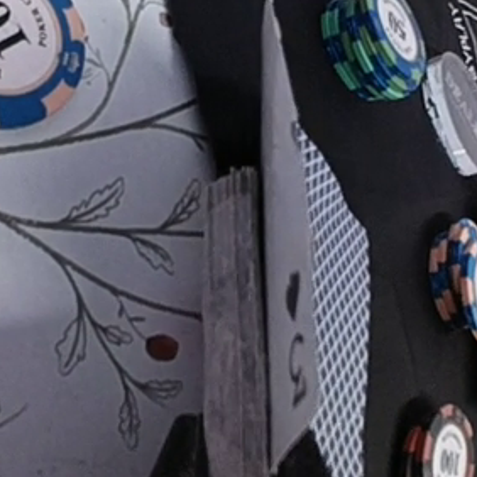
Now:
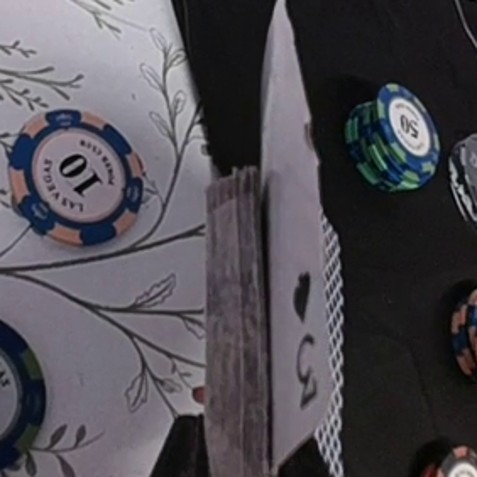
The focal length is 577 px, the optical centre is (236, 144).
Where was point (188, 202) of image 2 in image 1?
[142, 82]
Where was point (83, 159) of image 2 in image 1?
[6, 9]
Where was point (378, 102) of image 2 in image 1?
out of view
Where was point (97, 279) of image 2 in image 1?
[16, 180]
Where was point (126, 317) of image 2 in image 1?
[55, 235]
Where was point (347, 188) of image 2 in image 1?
[324, 92]
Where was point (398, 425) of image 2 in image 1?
[382, 380]
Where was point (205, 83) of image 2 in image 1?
out of view
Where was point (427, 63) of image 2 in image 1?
out of view
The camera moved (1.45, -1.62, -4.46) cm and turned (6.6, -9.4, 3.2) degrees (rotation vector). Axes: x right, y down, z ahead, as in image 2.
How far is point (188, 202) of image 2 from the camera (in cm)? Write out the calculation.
Match in image 1: (142, 82)
Lens distortion: small
Without the rotation = (142, 82) rotated by (-6.6, 9.4, -3.2) degrees = (236, 152)
Disparity in y = 152 − 202 = -50 px
Pixels from centre = 152 − 144 = 8 px
Depth = (focal length × move down − pixels from centre × move ahead) / disparity = (577 × (-1.62) − 8 × (-4.46)) / (-50) = (-934.74 − (-35.68)) / (-50) = -899.06 / (-50) = 18.0 cm
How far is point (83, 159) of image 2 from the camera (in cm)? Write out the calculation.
Match in image 1: (6, 9)
Lens distortion: too large to triangulate
Estimated depth ≈ 15.8 cm
